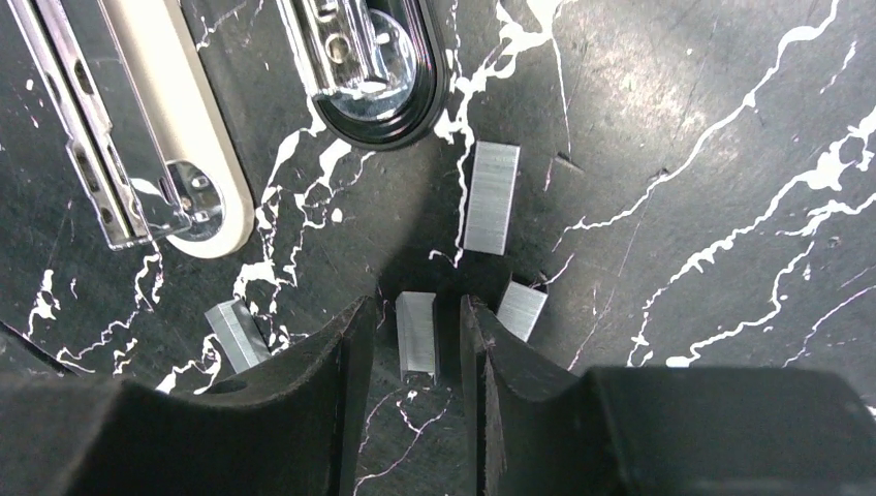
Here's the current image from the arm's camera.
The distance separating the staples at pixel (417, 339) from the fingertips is 18 mm.
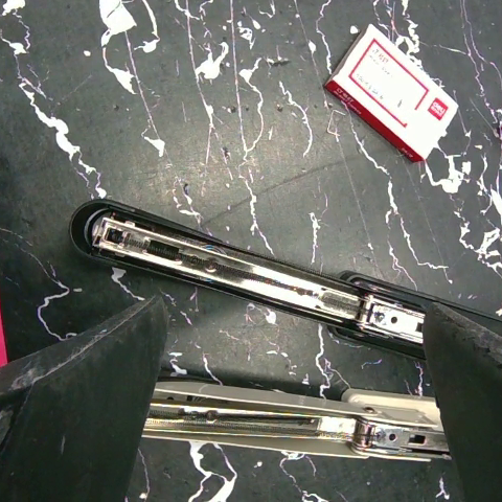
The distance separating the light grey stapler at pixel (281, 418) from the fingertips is 101 mm.
